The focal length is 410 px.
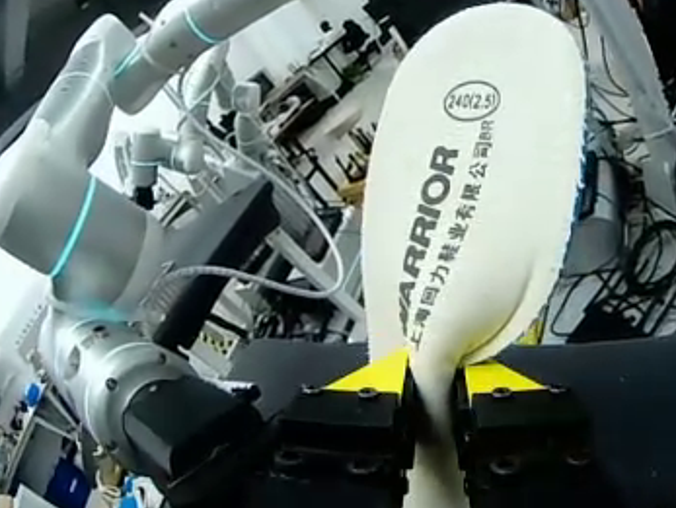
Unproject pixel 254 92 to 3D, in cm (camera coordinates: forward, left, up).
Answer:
(166.6, 38.8, 67.6)

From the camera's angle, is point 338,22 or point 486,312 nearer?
point 486,312

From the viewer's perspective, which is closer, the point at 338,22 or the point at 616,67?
the point at 616,67

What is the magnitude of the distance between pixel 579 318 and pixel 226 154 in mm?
1694

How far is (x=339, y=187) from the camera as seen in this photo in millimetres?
2475

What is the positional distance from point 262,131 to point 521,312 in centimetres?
189.5

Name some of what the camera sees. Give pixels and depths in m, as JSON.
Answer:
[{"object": "cream insole", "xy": [466, 172], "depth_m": 0.098}]

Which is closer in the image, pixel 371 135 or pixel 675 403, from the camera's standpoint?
pixel 675 403

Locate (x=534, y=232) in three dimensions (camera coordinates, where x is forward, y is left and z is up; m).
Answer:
(0.087, -0.045, 0.004)

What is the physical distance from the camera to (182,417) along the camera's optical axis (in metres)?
0.202

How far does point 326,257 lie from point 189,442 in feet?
5.345

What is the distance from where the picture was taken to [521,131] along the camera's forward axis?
3.47 inches

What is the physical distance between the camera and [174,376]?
0.248m

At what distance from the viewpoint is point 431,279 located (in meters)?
0.104

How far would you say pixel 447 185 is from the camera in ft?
0.335

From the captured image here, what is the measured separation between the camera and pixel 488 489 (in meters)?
0.061

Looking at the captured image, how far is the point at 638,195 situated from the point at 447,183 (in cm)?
120.4

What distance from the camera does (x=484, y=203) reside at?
0.312 feet
